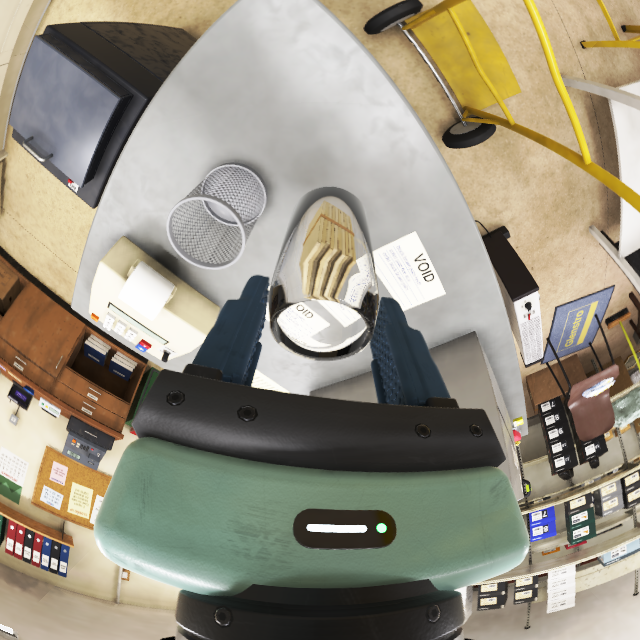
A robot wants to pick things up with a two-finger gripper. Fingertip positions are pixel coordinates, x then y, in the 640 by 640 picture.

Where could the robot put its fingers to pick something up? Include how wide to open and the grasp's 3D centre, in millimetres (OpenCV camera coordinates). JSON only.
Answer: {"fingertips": [[180, 196], [250, 244]], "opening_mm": 90, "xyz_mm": [-105, -100, 253]}

